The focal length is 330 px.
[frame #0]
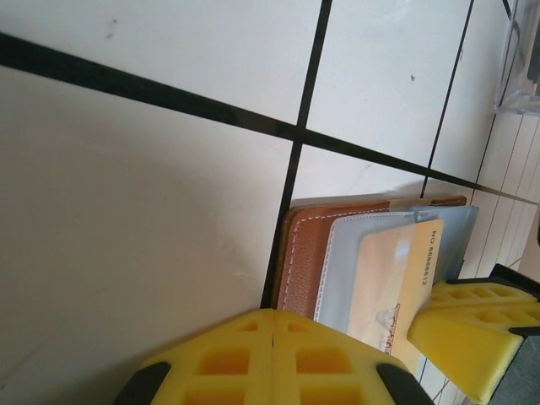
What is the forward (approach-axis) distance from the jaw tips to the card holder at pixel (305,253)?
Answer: 10 mm.
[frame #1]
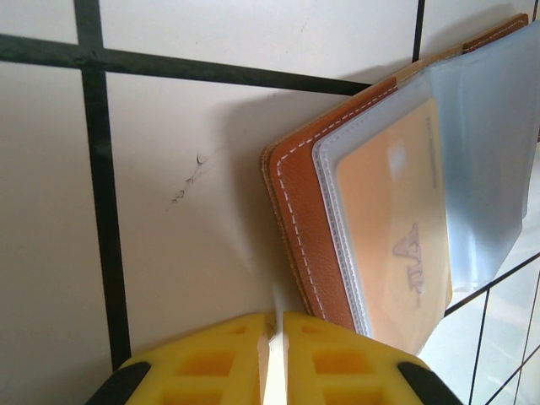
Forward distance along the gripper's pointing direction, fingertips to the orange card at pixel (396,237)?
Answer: 18 mm.
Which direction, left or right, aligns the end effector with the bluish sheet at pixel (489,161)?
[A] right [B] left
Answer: [A]
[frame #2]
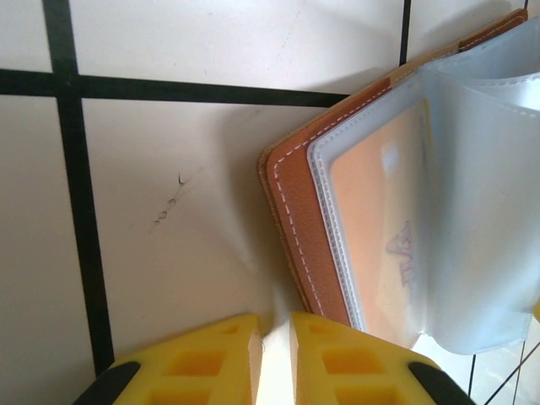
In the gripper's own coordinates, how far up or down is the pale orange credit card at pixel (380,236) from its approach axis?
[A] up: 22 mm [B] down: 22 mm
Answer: [A]
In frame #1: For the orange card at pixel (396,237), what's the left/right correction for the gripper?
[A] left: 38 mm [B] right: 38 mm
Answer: [B]
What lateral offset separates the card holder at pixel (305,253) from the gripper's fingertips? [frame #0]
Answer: Right: 9 mm.
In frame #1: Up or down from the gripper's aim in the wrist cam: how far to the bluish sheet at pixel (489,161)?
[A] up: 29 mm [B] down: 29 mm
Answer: [A]
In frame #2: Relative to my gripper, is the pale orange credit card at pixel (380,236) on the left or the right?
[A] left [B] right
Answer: [B]
